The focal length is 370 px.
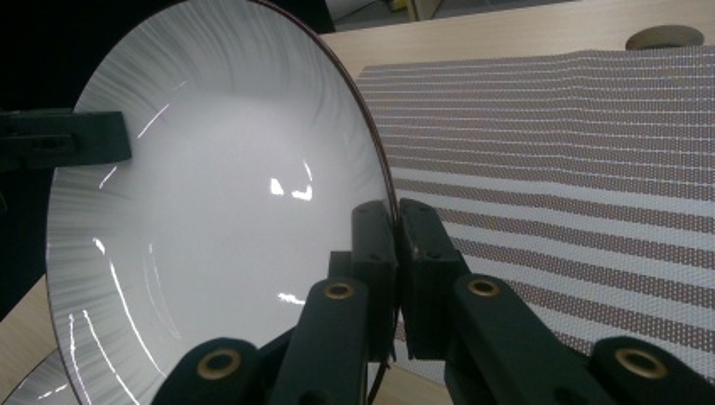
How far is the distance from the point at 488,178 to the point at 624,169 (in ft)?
0.288

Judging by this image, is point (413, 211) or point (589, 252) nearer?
point (413, 211)

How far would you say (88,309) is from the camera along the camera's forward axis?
6.97 inches

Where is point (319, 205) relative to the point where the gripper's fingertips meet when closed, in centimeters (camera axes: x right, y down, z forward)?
(-2.4, -0.5, 3.8)

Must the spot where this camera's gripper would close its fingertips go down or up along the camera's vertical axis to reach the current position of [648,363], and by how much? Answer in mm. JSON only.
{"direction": "down", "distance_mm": 17}

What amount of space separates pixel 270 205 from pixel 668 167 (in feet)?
0.829

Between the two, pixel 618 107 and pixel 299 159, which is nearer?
pixel 299 159

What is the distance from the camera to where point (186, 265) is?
0.181 meters

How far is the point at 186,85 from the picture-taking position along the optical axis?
0.169 metres

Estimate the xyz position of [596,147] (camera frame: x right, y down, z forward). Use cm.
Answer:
(17.4, -4.0, 26.5)

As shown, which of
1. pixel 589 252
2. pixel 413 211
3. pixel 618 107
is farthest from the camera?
pixel 618 107

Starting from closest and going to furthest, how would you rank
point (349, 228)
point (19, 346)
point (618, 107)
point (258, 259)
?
point (349, 228), point (258, 259), point (618, 107), point (19, 346)

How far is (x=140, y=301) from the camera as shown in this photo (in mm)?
182

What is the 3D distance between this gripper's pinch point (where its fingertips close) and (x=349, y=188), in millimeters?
29

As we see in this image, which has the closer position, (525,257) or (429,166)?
(525,257)

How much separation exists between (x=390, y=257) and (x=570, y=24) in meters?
0.398

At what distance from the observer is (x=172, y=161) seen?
18.0 centimetres

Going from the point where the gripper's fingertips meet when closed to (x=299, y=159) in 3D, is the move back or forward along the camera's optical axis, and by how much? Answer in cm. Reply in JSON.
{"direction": "forward", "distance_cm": 4.4}

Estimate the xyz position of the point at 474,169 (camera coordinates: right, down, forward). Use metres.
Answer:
(0.093, -0.026, 0.291)

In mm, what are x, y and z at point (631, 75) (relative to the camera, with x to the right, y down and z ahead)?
(223, -103, 295)

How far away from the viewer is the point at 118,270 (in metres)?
0.184

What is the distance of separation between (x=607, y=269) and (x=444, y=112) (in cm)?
19.3

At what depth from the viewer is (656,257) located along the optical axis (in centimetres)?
20.6

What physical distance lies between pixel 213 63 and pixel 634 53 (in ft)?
1.115

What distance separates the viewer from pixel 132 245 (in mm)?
186

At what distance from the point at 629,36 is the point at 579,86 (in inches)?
3.07

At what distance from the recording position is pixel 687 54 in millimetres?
288
